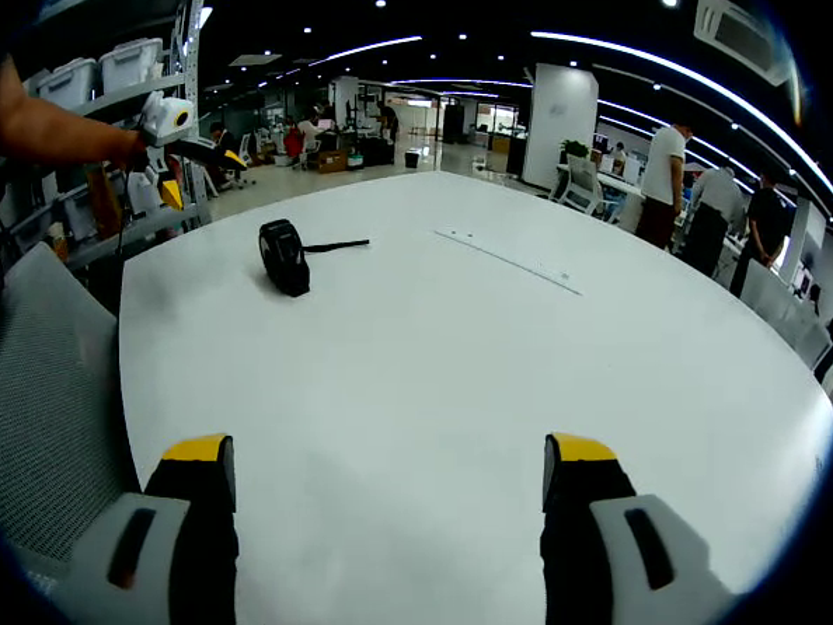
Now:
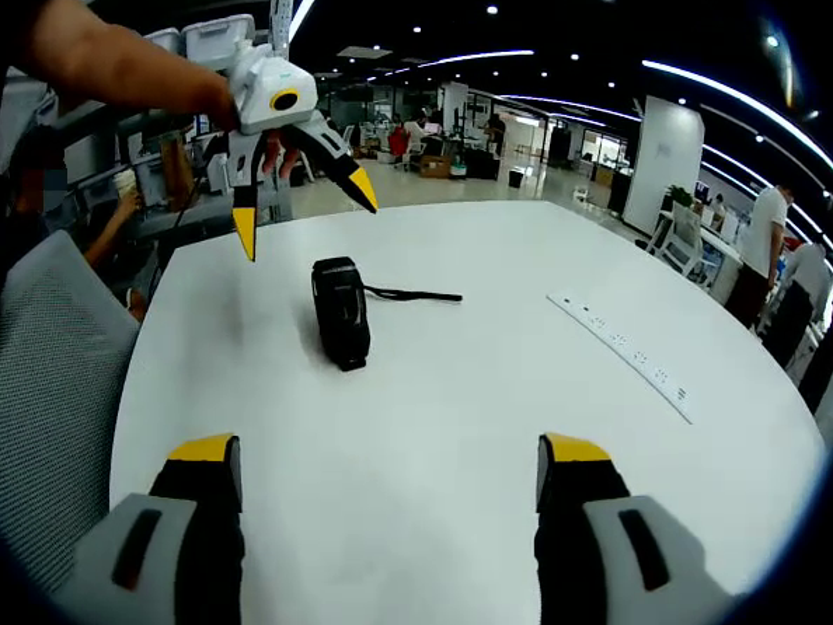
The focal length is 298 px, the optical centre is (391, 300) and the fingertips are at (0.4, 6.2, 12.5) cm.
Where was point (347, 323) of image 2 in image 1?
[291, 259]
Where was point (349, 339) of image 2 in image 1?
[295, 272]
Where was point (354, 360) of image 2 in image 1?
[301, 286]
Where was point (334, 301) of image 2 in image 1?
[281, 245]
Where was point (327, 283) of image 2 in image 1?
[273, 236]
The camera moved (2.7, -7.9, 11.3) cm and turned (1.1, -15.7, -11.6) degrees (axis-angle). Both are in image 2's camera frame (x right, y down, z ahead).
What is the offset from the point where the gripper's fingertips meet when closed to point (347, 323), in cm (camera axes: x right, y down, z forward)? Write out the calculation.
Match in image 1: (291, 259)
Lens distortion: small
With the camera's turn undone = (291, 259) rotated by (-1.1, 15.7, 11.6) degrees = (385, 256)
Parallax in y = 256 - 323 = -67 px
Pixels from centre = 256 - 300 = -44 px
Depth = (focal length × move down - pixels from centre × move ahead) / parallax = (298 × (-7.9) - (-44) × 11.3) / (-67) = (-2354.2 - (-497.2)) / (-67) = -1857 / (-67) = 27.7 cm
Right of the camera = (x - centre x) × depth / focal length = (347 - 391) × 27.7 / 298 = -4.1 cm
Down from the camera = (y - centre y) × depth / focal length = (323 - 300) × 27.7 / 298 = 2.1 cm
Offset = (right, down, depth) - fingertips = (-4.1, 2.1, 27.7) - (0.4, 6.2, 12.5) = (-4.5, -4.1, 15.2) cm
Would the fingertips close on that exact spot? no
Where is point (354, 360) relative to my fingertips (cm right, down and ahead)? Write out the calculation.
Match in image 1: (301, 286)
Lens distortion: small
With the camera's turn undone = (301, 286) rotated by (-1.1, 15.7, 11.6) degrees = (389, 283)
Parallax in y = 283 - 360 = -77 px
Pixels from centre = 283 - 300 = -17 px
Depth = (focal length × move down - pixels from centre × move ahead) / parallax = (298 × (-7.9) - (-17) × 11.3) / (-77) = (-2354.2 - (-192.1)) / (-77) = -2162.1 / (-77) = 28.1 cm
Right of the camera = (x - centre x) × depth / focal length = (354 - 391) × 28.1 / 298 = -3.5 cm
Down from the camera = (y - centre y) × depth / focal length = (360 - 300) × 28.1 / 298 = 5.7 cm
Offset = (right, down, depth) - fingertips = (-3.5, 5.7, 28.1) - (0.4, 6.2, 12.5) = (-3.9, -0.5, 15.6) cm
Would the fingertips close on that exact spot? no
